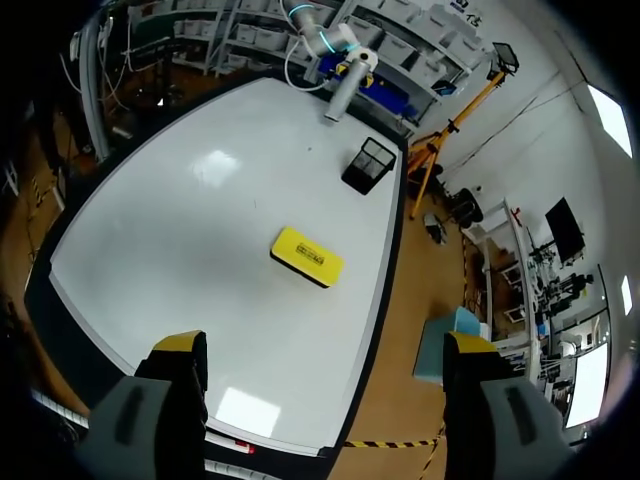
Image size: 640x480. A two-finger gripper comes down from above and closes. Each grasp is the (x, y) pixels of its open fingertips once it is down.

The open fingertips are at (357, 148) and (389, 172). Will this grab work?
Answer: Yes

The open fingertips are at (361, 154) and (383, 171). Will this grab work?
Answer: No

